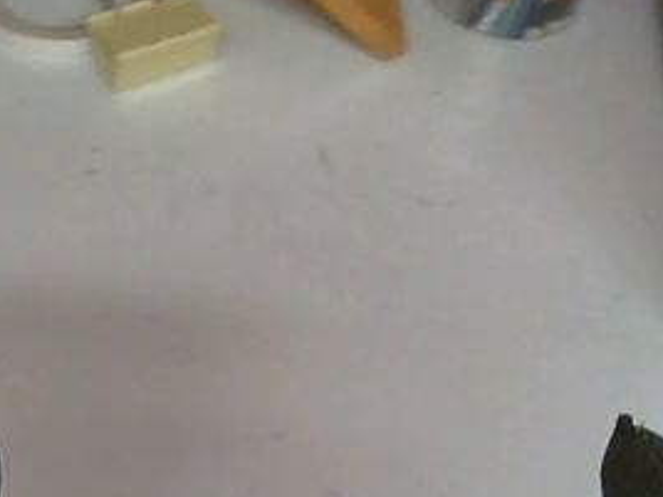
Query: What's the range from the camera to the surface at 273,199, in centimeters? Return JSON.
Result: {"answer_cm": 40.6}
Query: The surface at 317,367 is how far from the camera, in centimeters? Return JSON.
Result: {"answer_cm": 35.9}
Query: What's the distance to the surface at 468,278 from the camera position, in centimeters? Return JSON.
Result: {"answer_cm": 39.4}
